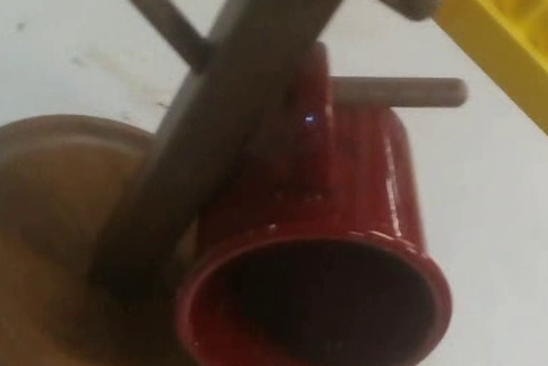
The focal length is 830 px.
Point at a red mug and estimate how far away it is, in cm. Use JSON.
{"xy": [313, 294], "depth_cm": 36.5}
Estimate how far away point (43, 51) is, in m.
0.407
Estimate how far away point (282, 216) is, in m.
0.266
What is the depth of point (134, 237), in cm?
31.4
